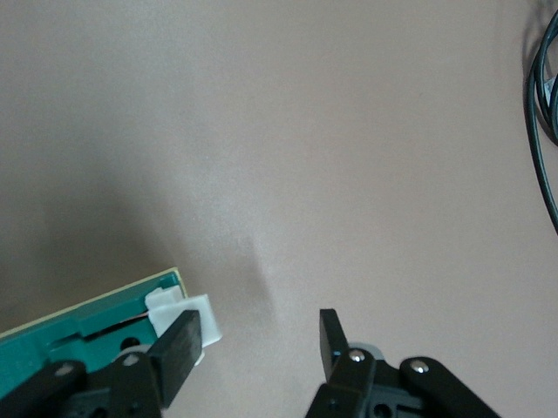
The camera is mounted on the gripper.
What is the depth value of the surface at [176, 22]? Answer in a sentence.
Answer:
The surface at [176, 22] is at a depth of 0.215 meters.
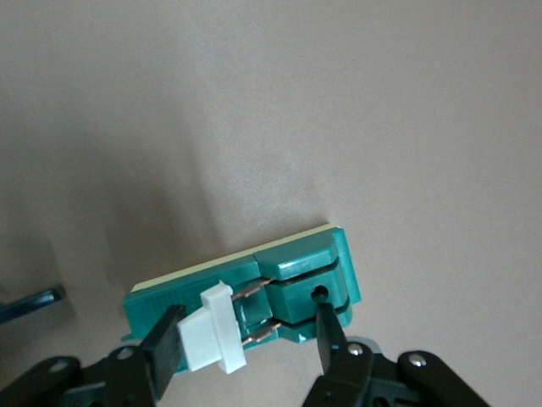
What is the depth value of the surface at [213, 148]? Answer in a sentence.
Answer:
The surface at [213, 148] is at a depth of 0.188 meters.
